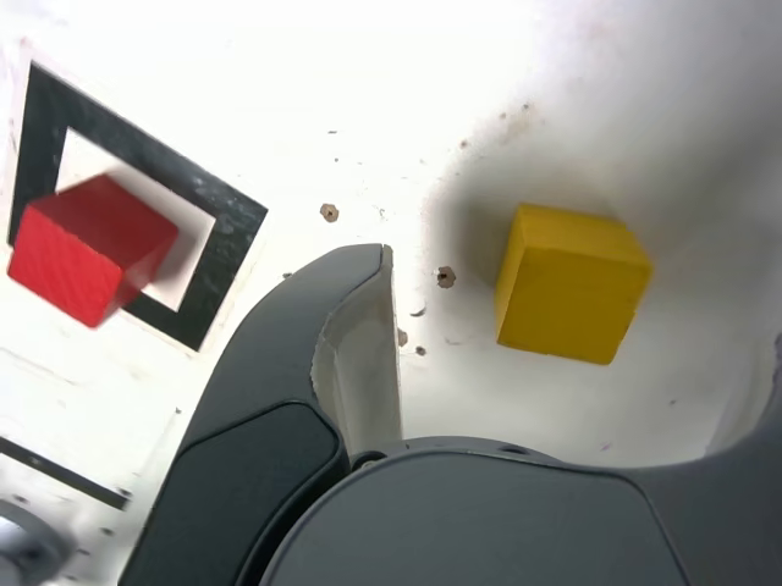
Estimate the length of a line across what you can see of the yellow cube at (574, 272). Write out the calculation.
Actual size ~ 5.3 cm
Endpoints: (559, 356), (586, 214)
Size in the image = sqrt((586 - 559)**2 + (356 - 214)**2) = 145 px
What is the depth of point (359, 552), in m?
0.05
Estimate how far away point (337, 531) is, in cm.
5.4
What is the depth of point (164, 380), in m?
0.27
